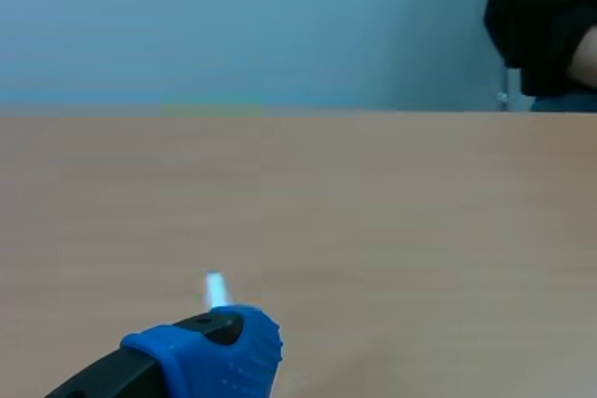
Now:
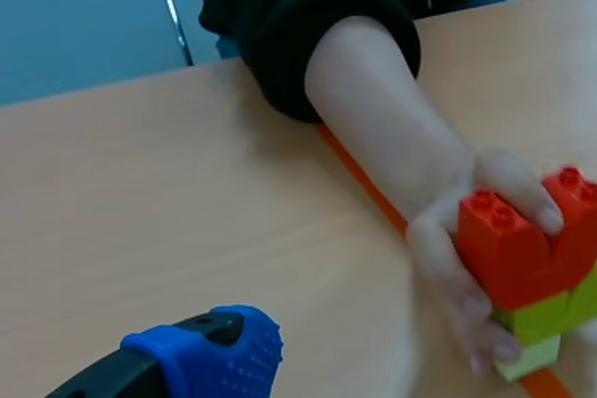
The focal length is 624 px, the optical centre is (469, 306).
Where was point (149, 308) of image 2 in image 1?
[506, 305]
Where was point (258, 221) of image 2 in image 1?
out of view
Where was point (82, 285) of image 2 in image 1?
[449, 270]
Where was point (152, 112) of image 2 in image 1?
[509, 145]
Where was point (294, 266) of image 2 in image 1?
out of view
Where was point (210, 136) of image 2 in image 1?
[560, 175]
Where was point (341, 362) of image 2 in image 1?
out of view
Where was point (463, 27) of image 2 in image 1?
out of view
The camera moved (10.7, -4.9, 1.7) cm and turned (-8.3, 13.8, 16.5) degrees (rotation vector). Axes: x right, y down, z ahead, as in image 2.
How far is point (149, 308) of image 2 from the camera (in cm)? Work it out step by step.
Match in image 1: (506, 305)
Lens distortion: small
With the camera's turn undone = (506, 305) rotated by (8.3, -13.8, -16.5) degrees = (341, 225)
Shift in x = 341 - 149 = 192 px
Pixels from centre = 341 - 469 = -128 px
Depth = (focal length * move right - pixels from centre * move ahead) / shift = (624 * 10.7 - (-128) * 1.7) / 192 = (6676.8 - (-217.6)) / 192 = 6894.4 / 192 = 35.9 cm
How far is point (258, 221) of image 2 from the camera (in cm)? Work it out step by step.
Match in image 1: out of view, so can't triangulate
Depth: about 40.5 cm
